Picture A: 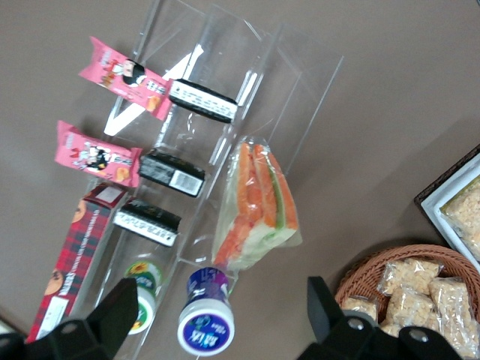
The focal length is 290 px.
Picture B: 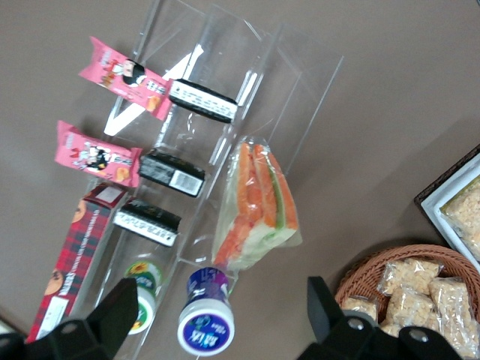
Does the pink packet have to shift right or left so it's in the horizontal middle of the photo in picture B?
right

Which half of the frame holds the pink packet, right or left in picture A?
left

